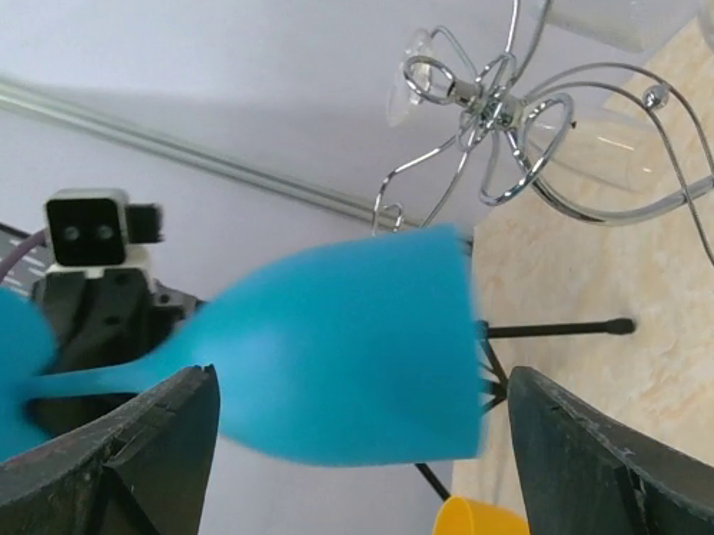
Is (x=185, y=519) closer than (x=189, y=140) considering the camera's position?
Yes

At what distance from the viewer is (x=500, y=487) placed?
0.81 m

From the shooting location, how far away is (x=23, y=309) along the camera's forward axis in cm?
23.5

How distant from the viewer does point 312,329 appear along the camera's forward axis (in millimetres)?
180

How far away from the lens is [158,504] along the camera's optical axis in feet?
0.35

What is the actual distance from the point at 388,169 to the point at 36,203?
563 mm

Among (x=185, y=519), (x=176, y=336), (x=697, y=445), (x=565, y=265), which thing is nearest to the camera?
(x=185, y=519)

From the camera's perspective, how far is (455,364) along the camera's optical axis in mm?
174

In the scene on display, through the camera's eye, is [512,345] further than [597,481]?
Yes

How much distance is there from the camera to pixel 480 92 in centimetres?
33.6

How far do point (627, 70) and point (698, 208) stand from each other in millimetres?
275

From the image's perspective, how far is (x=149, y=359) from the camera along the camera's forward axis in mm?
210

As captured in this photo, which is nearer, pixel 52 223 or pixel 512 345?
pixel 52 223

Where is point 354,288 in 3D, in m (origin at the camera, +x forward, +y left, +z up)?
(0.183, 0.001, -0.006)

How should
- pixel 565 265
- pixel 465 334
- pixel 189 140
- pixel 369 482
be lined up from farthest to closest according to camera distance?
pixel 189 140
pixel 369 482
pixel 565 265
pixel 465 334

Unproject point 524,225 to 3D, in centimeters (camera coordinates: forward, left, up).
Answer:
(97.8, -26.6, 6.6)

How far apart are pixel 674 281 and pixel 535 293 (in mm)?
269

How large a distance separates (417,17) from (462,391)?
711 mm

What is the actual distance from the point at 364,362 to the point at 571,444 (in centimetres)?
8.3

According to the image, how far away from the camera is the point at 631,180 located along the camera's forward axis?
2.408ft

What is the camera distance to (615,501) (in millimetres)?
82

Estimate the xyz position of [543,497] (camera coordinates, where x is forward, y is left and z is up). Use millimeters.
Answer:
(117, -36, -45)

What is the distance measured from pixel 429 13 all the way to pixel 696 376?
526mm
